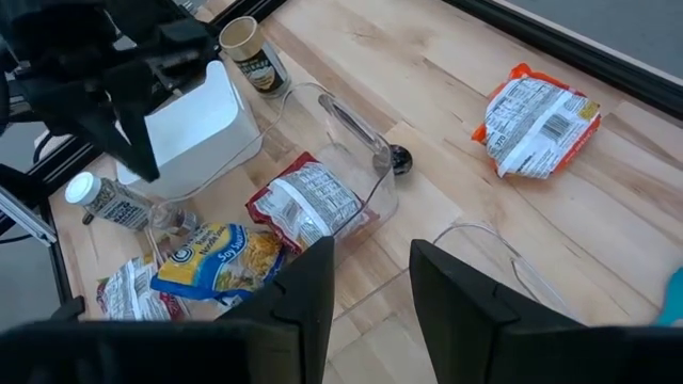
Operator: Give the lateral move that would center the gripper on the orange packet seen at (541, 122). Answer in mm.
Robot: Should be 202 mm right.
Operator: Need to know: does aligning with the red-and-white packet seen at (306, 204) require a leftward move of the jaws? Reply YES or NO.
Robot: YES
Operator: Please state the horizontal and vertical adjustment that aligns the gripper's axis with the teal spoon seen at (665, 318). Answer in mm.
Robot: It needs 271 mm right and 151 mm down.
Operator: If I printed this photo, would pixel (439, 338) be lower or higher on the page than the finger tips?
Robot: Pixel (439, 338) is lower in the photo.
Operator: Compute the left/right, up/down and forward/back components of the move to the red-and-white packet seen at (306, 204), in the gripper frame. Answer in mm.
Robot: Shift 52 mm left, 95 mm down and 272 mm forward.
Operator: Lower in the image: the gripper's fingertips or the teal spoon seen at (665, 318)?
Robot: The teal spoon seen at (665, 318) is lower in the image.
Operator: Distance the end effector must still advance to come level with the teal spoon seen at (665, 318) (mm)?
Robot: Roughly 147 mm ahead of the tips.
